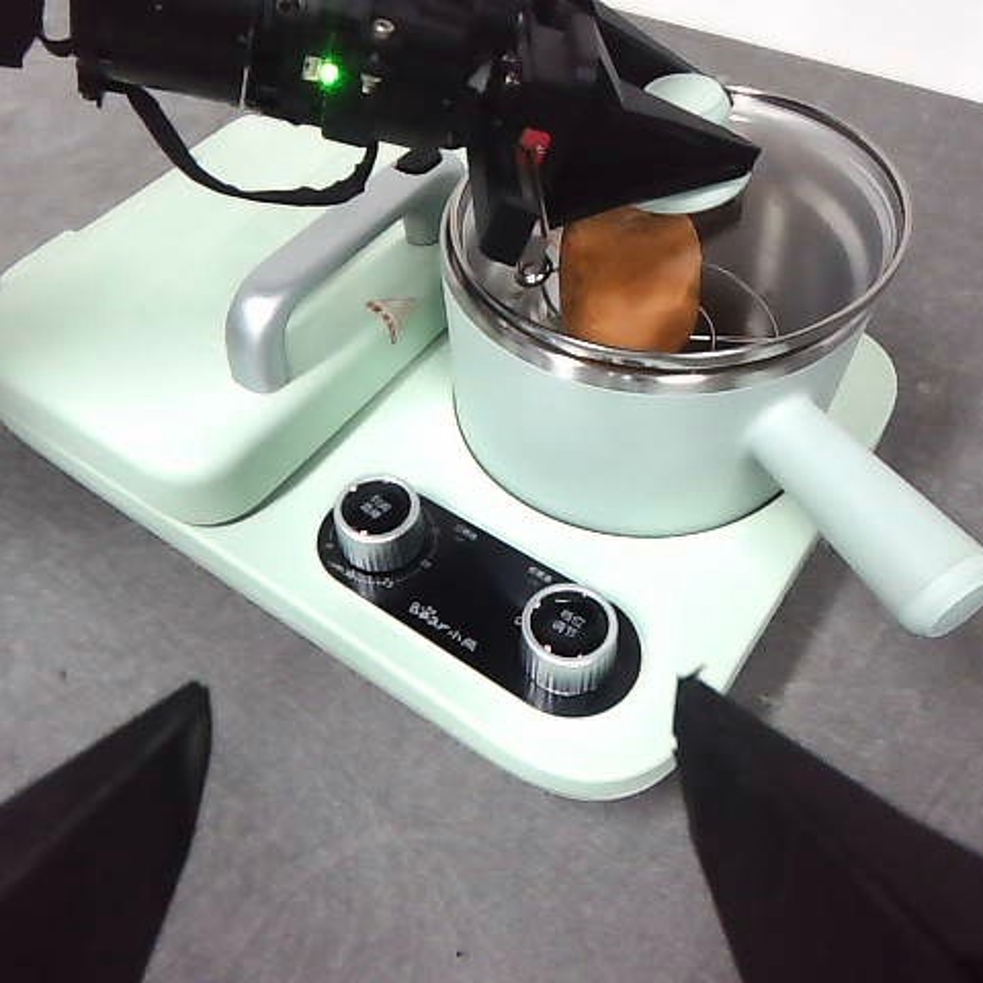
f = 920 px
What's the distance between the gripper's fingertips and the orange-brown potato? Tell me briefly. The gap is 24.3 centimeters.
